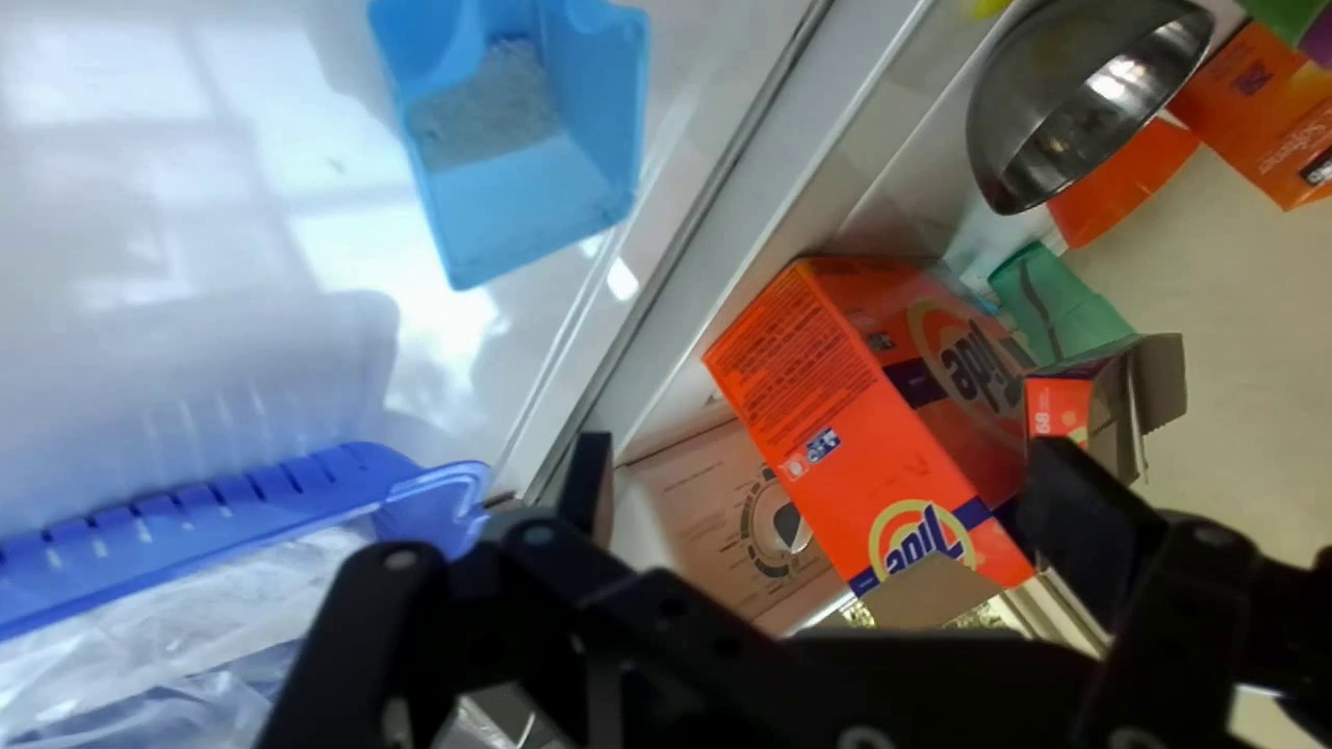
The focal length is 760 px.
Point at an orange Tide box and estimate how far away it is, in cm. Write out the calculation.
Pixel: (864, 416)
Endpoints: (800, 259), (1010, 586)
Apparent size = sqrt((1010 - 800)^2 + (586 - 259)^2) = 389 px
Physical size: about 21.2 cm
Distance = focal length * physical size / apparent size = 760 * 21.2 / 389 = 41.4 cm
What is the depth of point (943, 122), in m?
0.42
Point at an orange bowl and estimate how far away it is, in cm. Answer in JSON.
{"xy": [1124, 187], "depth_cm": 59.7}
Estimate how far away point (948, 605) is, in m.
0.41
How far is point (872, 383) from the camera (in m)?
0.43
